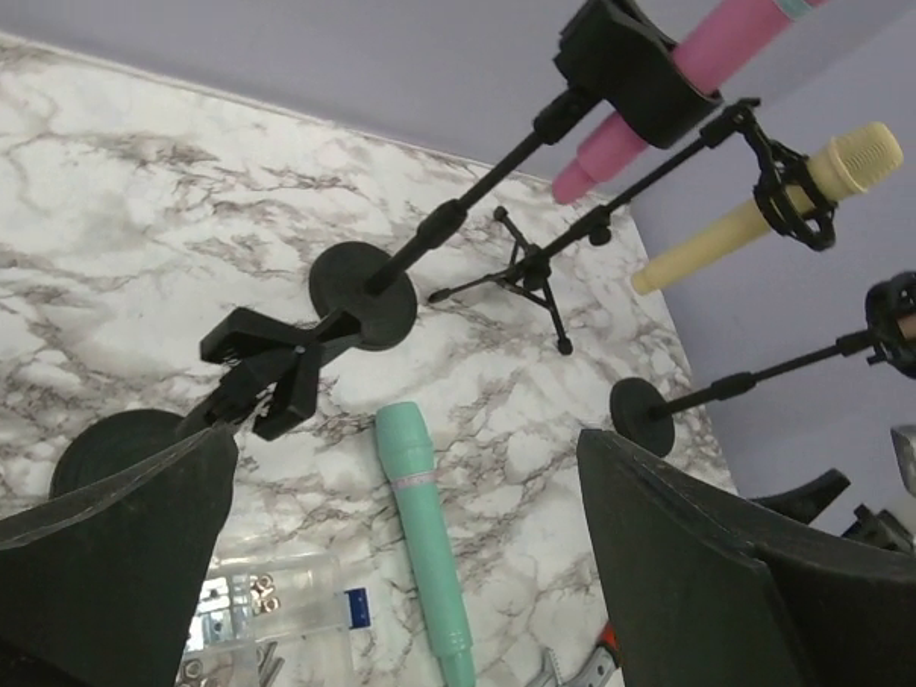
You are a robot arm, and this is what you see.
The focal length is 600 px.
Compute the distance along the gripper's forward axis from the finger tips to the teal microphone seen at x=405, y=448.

The forward distance from the fingertips along the gripper's axis to the teal microphone seen at x=405, y=448 is 180 millimetres.

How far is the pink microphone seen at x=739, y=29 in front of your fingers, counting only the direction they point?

Along the gripper's pointing direction, the pink microphone seen at x=739, y=29 lies ahead of the fingertips by 252 millimetres.

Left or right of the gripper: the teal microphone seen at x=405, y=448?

To center on the teal microphone seen at x=405, y=448, the arm must translate left.

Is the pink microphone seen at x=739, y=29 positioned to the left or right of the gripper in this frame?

The pink microphone seen at x=739, y=29 is positioned to the gripper's right.

